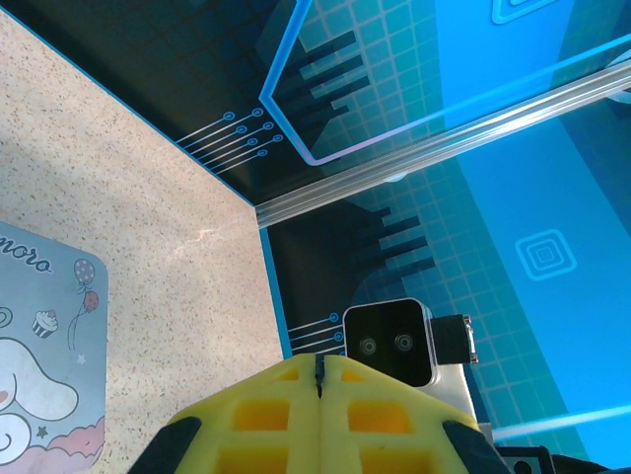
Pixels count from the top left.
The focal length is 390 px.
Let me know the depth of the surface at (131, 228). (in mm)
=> 417 mm.
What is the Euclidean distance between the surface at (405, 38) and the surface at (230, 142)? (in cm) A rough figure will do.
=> 31 cm.
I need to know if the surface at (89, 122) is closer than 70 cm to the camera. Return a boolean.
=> True
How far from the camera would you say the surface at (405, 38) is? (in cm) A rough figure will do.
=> 53 cm.
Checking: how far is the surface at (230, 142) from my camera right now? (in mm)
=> 638 mm.
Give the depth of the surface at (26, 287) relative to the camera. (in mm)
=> 205 mm.
